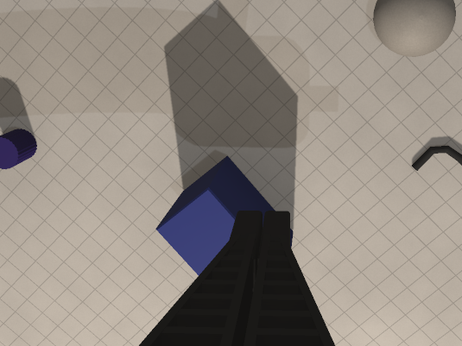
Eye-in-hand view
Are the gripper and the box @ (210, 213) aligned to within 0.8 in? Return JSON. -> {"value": false}
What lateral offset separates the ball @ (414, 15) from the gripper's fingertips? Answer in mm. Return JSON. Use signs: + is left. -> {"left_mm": -65}
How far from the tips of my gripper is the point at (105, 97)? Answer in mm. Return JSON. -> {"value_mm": 174}
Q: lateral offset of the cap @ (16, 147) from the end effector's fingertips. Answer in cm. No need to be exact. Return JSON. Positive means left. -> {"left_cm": 15}
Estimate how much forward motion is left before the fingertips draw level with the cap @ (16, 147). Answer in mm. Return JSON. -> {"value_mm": 122}
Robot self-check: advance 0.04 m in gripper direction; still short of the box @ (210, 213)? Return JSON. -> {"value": true}
